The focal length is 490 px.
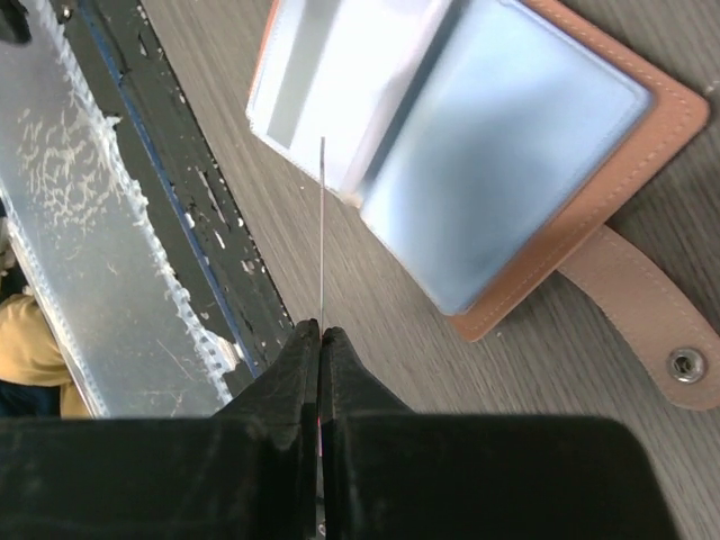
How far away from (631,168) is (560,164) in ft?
0.06

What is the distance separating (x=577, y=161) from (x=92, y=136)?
1.209 ft

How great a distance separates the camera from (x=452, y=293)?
0.18 meters

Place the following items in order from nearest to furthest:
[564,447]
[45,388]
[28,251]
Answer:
[564,447] → [28,251] → [45,388]

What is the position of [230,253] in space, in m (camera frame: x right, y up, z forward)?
(-0.082, 0.010, 0.304)

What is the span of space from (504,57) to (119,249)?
1.210 ft

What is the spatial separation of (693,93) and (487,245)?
0.225ft

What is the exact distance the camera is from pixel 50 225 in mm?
529

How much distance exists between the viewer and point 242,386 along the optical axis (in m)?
0.34

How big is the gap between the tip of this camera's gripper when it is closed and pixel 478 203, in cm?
6.9

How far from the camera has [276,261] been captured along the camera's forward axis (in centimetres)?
27.3

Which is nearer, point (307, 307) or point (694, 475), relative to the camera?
point (694, 475)

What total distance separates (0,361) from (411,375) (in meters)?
0.76

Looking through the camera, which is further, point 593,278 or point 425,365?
point 425,365

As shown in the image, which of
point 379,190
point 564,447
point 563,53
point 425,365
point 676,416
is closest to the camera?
point 564,447

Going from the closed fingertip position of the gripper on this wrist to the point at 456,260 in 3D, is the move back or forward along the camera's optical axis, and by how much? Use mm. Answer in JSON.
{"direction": "forward", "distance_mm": 29}

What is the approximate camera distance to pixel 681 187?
5.47 inches

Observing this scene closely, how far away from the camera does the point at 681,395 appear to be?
0.14 meters

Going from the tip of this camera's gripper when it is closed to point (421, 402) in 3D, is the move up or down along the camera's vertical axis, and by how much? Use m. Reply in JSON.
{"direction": "down", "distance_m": 0.043}

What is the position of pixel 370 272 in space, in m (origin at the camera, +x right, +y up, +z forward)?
(0.005, -0.001, 0.228)

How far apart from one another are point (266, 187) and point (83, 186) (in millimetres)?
259

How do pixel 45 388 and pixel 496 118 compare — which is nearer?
pixel 496 118

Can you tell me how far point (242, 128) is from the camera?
0.26 meters

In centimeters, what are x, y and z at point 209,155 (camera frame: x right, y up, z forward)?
(-8.9, 6.8, 28.4)

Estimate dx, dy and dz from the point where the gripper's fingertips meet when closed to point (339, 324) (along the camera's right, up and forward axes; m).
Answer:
(0.001, -0.009, 0.106)

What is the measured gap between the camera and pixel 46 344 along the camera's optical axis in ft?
2.32

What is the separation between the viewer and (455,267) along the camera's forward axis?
179 mm
